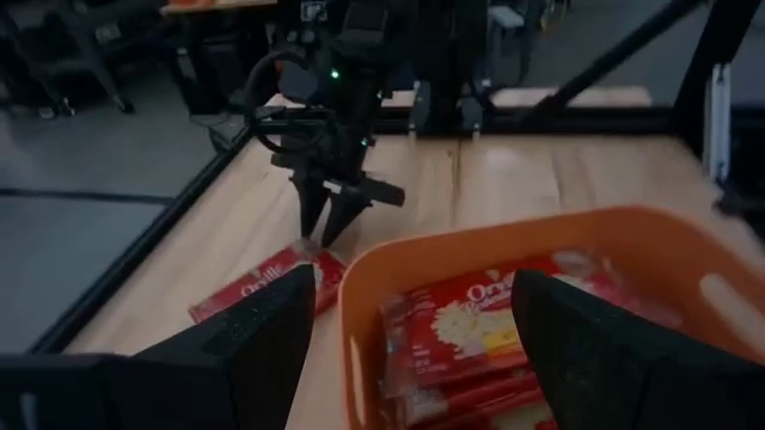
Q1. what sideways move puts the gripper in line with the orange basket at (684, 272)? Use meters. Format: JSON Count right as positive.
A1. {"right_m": 0.224}

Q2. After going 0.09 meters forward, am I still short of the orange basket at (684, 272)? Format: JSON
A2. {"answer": true}

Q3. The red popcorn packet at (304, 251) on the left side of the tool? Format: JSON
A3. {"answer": true}

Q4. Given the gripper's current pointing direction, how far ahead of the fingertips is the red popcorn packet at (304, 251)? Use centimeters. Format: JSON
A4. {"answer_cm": 33.3}

